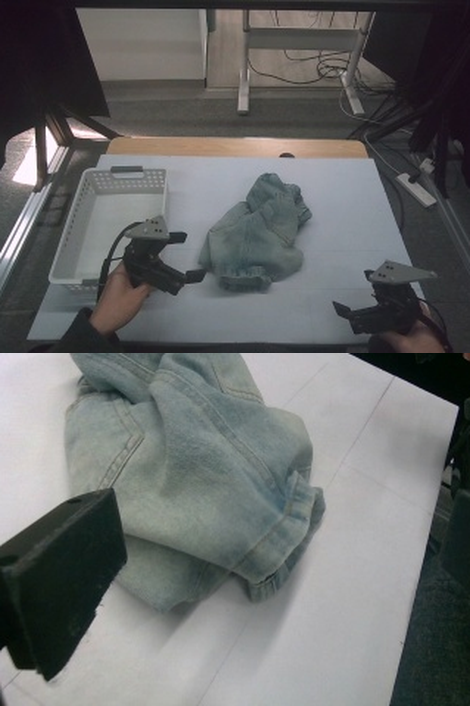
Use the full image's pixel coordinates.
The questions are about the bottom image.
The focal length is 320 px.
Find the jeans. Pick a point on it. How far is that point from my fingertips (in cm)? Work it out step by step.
Where the fingertips would meet: pixel (277, 516), depth ≈ 10.8 cm
Jeans: pixel (203, 464), depth ≈ 18.8 cm
Ahead = object depth - fingertip depth = 18.8 - 10.8 = 8.0 cm
Right of the fingertips ≈ -4.0 cm
Down from the fingertips ≈ -3.4 cm
Total distance = sqrt(ahead^2 + right^2 + down^2) = sqrt(8.0^2 + (-4.0)^2 + (-3.4)^2) = 9.6 cm
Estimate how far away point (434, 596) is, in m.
0.252
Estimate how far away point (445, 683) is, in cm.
21.8
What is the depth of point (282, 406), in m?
0.374
